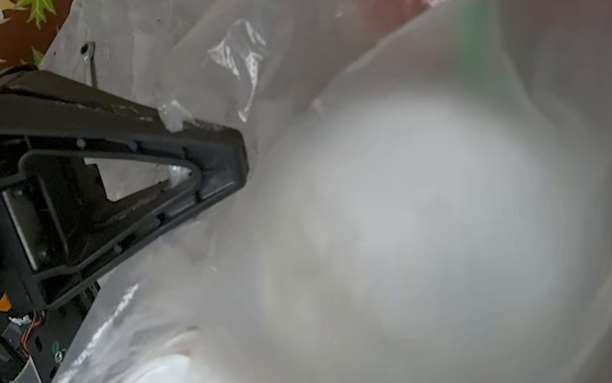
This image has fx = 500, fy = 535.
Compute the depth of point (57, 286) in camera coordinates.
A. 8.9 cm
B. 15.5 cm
B
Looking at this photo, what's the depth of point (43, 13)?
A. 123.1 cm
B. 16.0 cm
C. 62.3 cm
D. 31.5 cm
C
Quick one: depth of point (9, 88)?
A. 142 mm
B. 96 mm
A
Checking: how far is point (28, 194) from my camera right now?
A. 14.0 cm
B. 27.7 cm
A
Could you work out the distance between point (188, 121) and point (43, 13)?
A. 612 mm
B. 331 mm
A
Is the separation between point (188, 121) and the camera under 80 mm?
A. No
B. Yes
A
